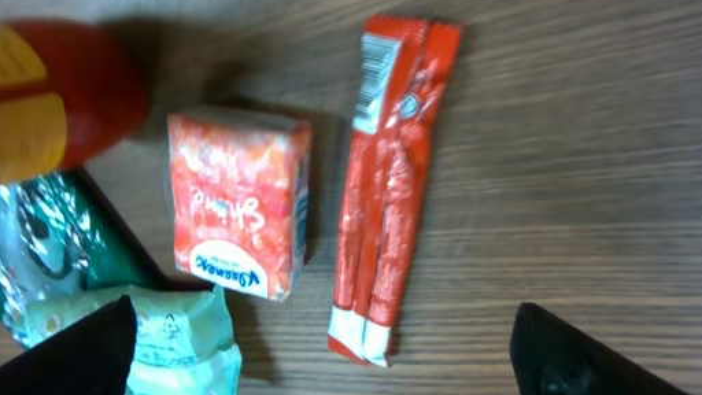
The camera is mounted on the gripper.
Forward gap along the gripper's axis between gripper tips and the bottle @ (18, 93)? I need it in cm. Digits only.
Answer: 7.0
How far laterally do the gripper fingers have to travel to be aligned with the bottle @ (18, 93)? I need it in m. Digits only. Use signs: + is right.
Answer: -0.101
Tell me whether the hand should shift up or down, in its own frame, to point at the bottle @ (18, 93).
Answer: up
